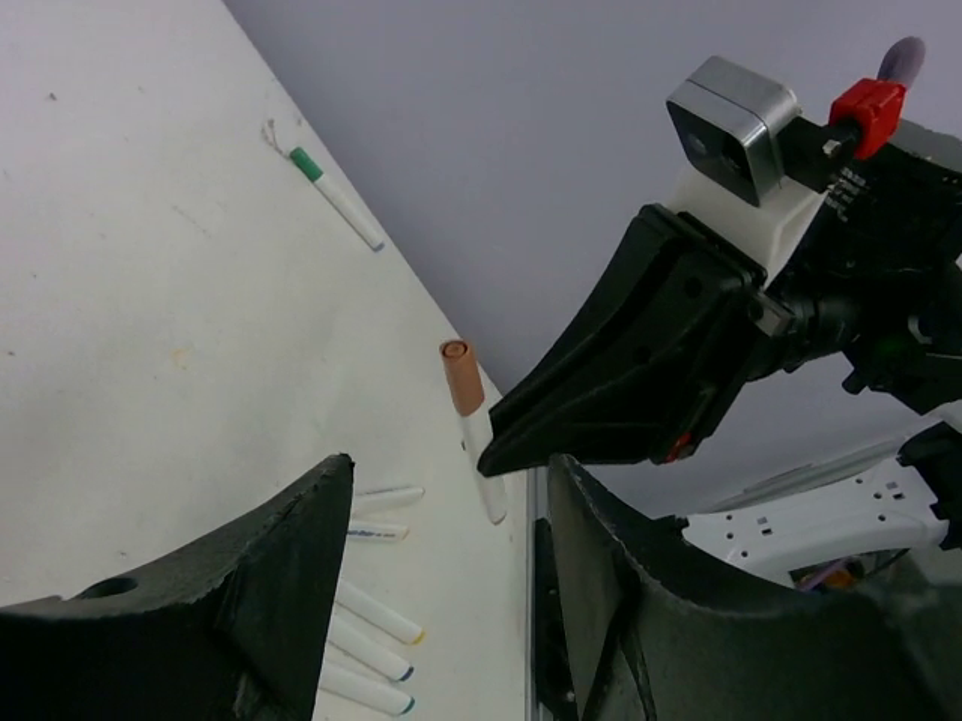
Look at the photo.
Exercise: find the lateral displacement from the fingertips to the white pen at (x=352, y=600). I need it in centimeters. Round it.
left: 7 cm
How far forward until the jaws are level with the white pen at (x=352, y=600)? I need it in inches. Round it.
2 in
